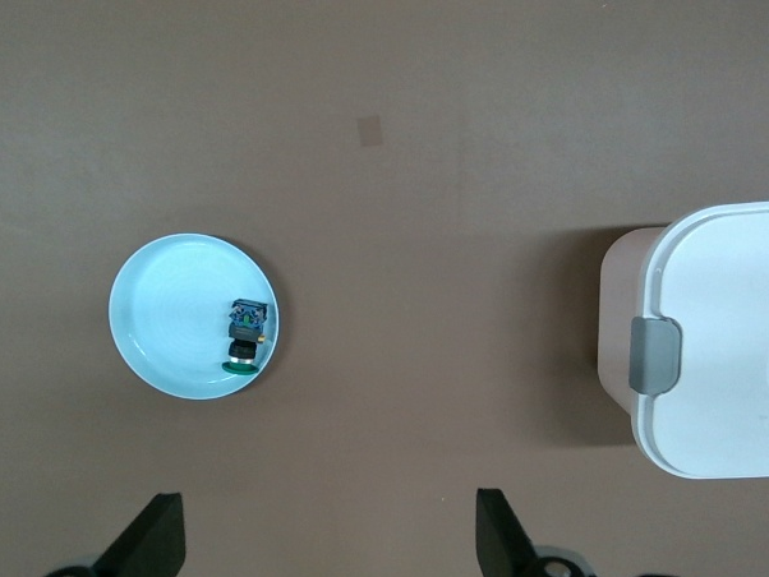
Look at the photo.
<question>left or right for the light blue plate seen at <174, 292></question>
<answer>left</answer>
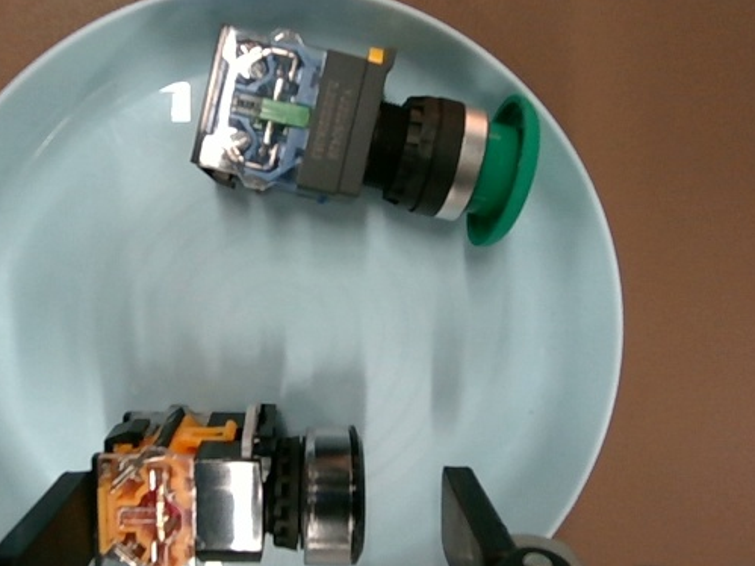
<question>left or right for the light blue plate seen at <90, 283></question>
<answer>left</answer>
